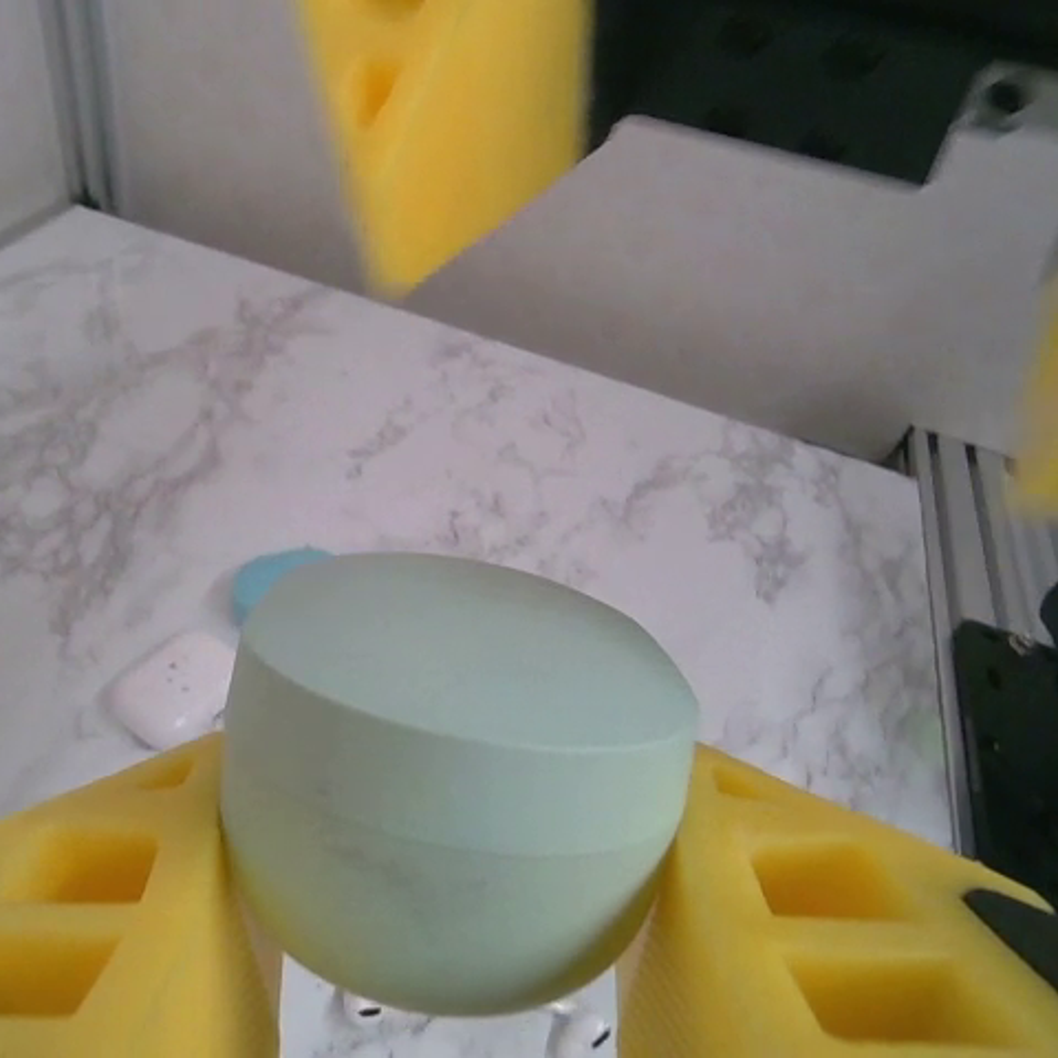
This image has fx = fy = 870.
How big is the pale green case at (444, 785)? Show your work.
Physical span: about 3.7 cm
Endpoints: (223, 741), (675, 831)
Apparent span = sqrt((675 - 223)^2 + (831 - 741)^2) = 461 px
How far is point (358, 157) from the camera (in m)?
0.088
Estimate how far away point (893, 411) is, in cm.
67.8
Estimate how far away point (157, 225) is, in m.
0.799
